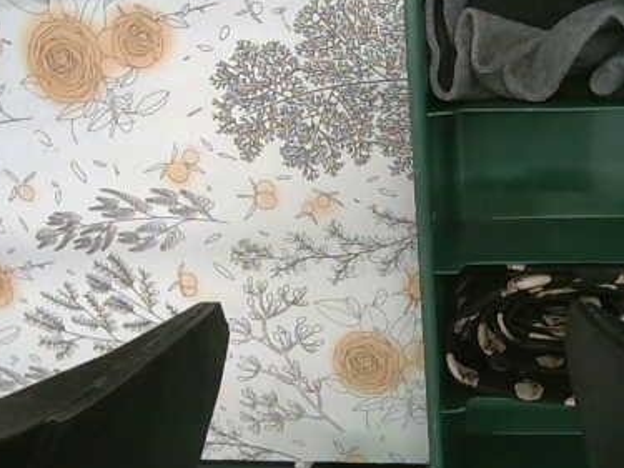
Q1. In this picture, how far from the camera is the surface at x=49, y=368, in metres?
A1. around 0.408 metres

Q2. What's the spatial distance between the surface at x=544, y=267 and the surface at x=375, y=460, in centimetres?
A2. around 18.4 centimetres

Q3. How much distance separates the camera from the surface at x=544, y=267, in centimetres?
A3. around 24.1 centimetres

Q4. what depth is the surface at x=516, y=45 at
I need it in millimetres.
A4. around 244 millimetres

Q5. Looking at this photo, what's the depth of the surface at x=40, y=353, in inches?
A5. around 16.0 inches

